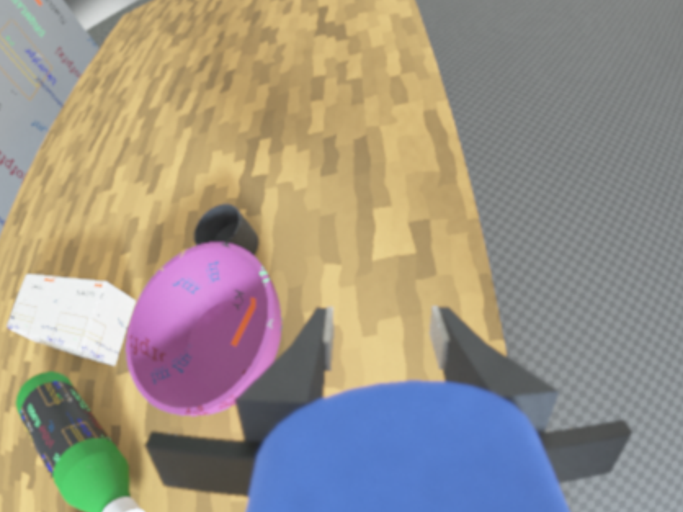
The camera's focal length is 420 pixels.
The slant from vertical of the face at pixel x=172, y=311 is 33 deg.
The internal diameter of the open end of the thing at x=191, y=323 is 11.5 cm.
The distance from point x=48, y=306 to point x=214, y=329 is 19.0 cm.
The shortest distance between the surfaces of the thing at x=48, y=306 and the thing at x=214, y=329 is 6.0 cm.
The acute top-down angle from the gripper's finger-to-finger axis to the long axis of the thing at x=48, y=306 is 10 deg.
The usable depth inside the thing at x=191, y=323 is 4.3 cm.
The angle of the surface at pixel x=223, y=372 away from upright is 90 deg.
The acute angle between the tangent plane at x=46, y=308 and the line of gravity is 90 deg.
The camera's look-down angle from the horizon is 56 deg.
